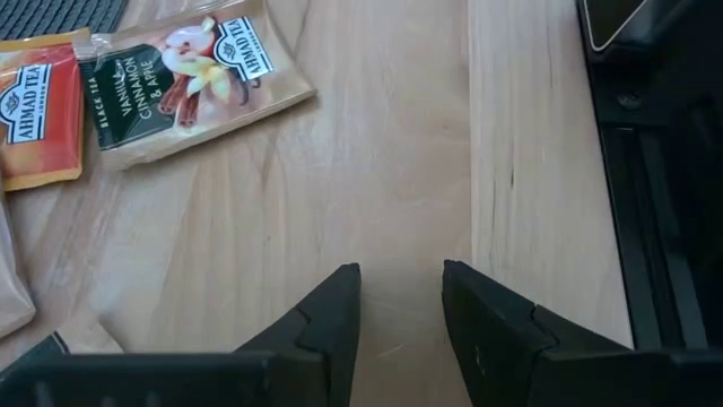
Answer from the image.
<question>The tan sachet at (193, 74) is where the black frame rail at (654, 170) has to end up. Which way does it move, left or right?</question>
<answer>left</answer>
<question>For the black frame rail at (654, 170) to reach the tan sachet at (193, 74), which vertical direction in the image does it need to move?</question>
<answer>up</answer>
